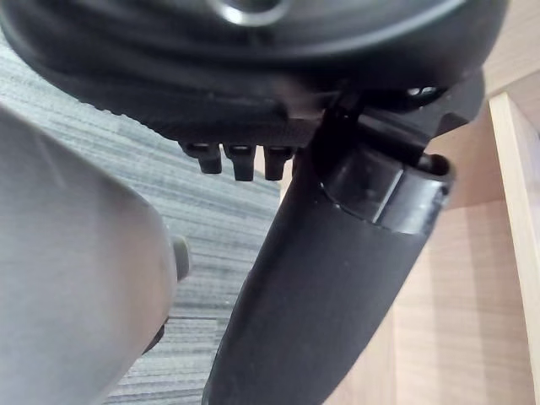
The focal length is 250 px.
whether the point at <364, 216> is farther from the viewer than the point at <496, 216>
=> No
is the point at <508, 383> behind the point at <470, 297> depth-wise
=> No
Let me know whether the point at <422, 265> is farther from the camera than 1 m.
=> No
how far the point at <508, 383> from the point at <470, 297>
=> 0.162 m
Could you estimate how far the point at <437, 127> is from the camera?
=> 0.055 m
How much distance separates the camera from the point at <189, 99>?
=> 0.050 m
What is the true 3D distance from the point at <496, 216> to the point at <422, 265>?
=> 0.195 m
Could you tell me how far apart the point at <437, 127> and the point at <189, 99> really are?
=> 0.052 m
